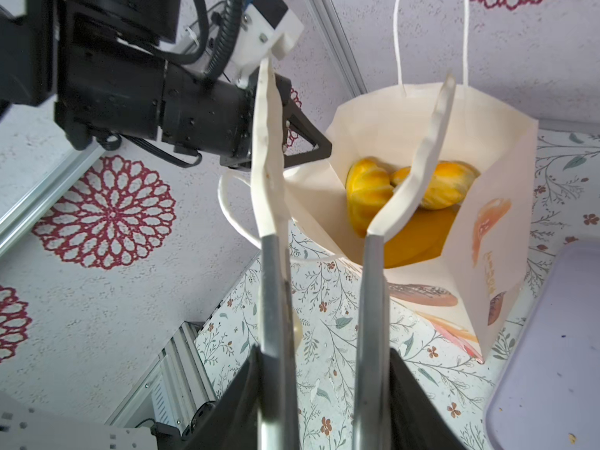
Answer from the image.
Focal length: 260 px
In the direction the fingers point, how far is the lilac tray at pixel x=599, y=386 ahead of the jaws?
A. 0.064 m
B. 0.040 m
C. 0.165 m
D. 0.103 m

D.

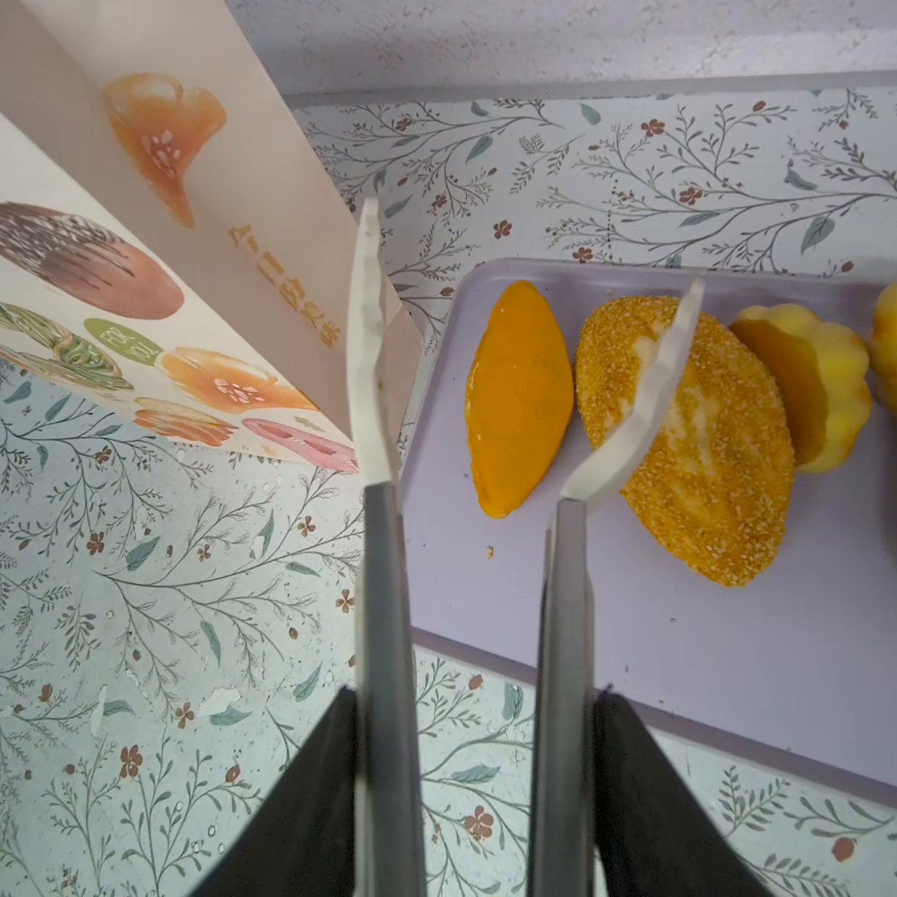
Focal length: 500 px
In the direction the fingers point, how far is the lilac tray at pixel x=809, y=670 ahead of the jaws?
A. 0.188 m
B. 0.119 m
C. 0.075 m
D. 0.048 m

B.

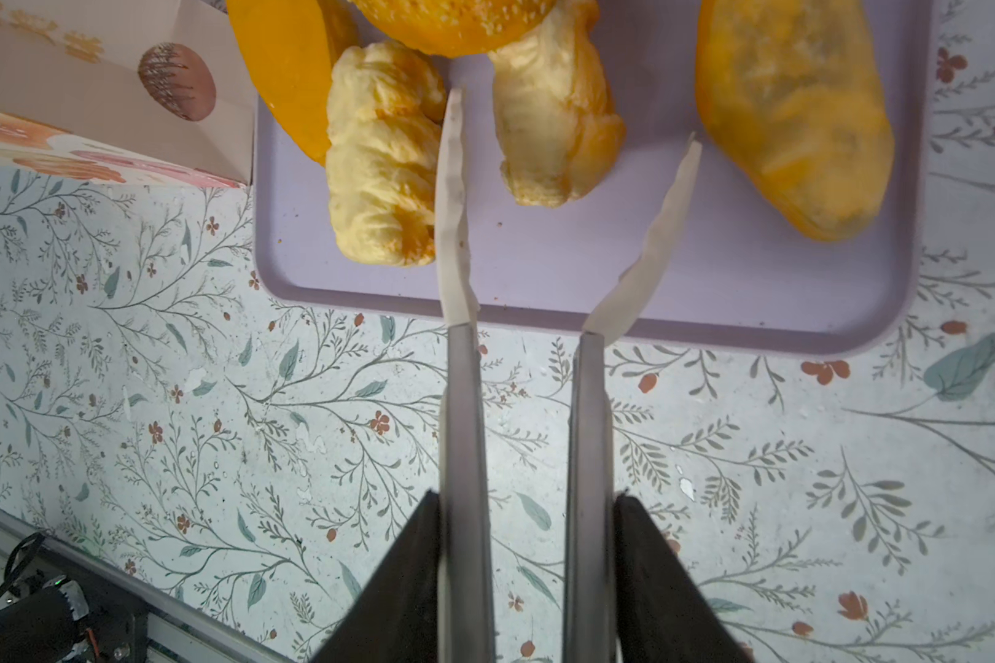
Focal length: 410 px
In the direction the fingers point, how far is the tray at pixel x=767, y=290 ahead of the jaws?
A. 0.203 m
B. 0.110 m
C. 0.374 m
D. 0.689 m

B.

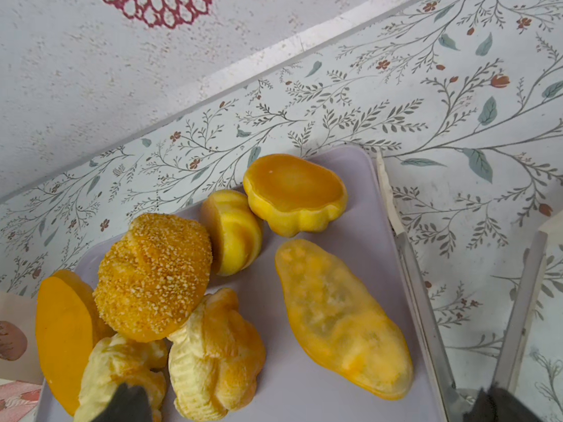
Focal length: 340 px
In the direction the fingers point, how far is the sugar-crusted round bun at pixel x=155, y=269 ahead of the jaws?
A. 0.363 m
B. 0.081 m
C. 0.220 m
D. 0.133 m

D.

